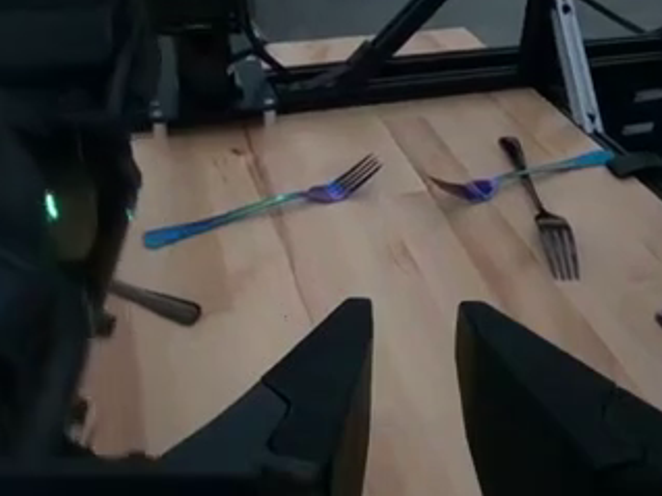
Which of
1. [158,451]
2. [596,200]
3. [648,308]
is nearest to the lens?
[158,451]

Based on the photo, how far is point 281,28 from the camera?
9.763ft

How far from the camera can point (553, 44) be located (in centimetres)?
71.8

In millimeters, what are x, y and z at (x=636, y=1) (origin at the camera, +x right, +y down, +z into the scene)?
(1614, -1306, 3409)

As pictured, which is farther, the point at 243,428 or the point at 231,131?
the point at 231,131

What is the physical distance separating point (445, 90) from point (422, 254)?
0.283 metres

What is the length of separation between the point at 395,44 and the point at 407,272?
0.961 feet

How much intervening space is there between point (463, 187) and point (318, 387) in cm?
53.0

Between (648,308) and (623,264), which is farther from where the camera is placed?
(623,264)

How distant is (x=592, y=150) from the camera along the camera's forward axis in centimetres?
64.1

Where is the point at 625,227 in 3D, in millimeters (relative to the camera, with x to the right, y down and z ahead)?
(247, -17, 549)

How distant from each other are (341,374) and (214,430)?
0.018 metres

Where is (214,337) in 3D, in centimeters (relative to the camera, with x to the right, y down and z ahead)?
(-7.6, 5.8, 45.0)

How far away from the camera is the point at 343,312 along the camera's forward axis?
0.326 ft

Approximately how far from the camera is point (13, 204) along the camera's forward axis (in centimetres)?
20.5

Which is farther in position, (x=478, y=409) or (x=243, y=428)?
(x=478, y=409)

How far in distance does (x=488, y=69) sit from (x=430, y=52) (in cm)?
7.1

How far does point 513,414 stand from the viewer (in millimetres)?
79

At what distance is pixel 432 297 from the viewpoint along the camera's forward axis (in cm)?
47.9

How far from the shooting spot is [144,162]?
61.6 cm

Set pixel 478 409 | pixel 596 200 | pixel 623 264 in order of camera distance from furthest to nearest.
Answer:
pixel 596 200, pixel 623 264, pixel 478 409

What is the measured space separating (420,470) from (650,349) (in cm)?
18.7

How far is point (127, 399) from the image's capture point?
0.410 meters
